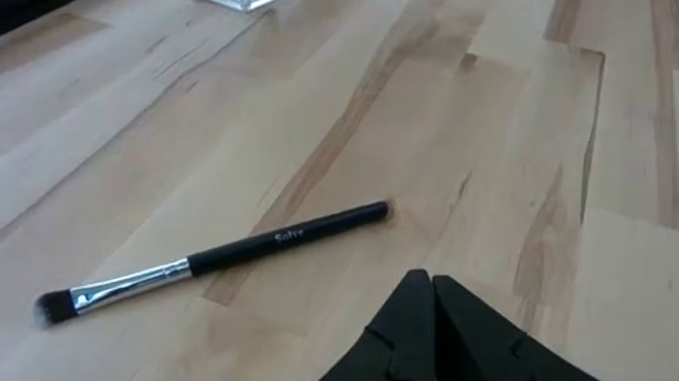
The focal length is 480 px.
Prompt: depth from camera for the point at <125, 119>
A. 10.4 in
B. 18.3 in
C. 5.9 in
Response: A

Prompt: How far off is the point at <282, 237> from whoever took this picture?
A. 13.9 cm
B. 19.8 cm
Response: B

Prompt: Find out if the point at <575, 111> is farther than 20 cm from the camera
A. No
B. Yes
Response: B

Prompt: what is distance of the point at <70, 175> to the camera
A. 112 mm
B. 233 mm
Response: B

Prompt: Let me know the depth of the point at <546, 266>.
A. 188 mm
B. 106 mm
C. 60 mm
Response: A

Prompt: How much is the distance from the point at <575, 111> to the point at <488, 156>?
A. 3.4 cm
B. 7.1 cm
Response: B

